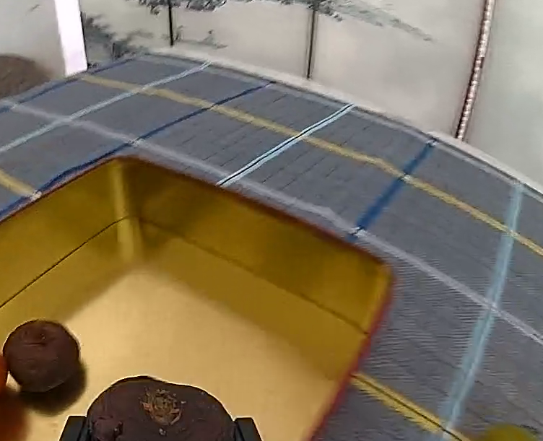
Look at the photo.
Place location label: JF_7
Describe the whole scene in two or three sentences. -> A shiny gold tray with a reddish rim rests on a grey cloth crossed by blue, white and yellow lines. Inside it are dark brown, rounded objects, one of them at the bottom edge by the gripper, and a bit of something orange shows at the left edge. Behind the cloth is a pale backdrop with thin dark vertical lines, and something yellow-green peeks in at the lower right.
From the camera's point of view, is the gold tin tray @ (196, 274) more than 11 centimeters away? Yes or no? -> yes
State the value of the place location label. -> JF_7
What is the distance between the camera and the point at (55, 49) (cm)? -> approx. 156.9 centimeters
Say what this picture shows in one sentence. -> A gold-coloured tray holding dark, round, wrinkled objects sits on a grey plaid cloth.
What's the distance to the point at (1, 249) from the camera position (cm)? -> approx. 19.6 centimeters
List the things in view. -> Gold tray, dark brown round objects, plaid cloth, partial orange object, partial yellow-green object, pale backdrop
